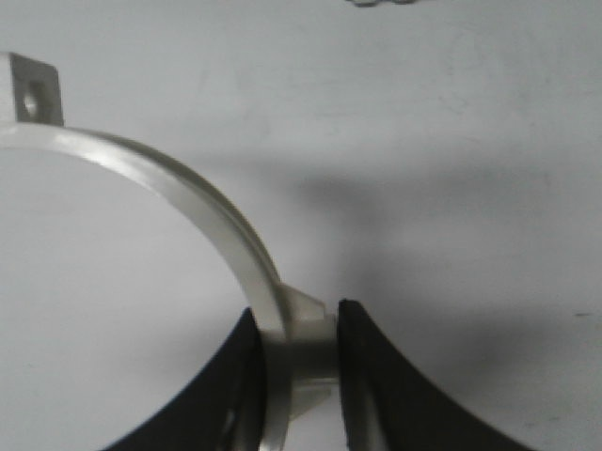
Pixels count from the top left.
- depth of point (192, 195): 10.6 cm.
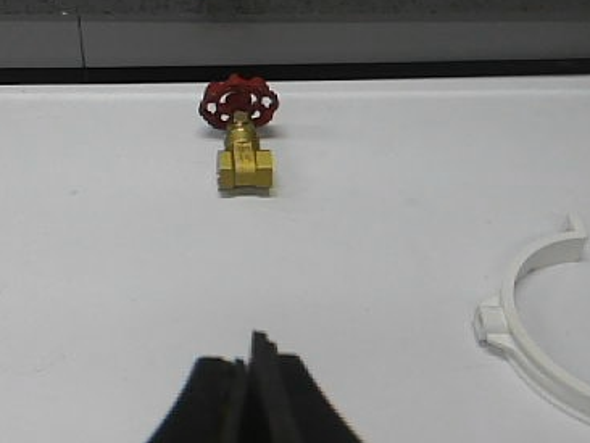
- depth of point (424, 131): 55.1 cm.
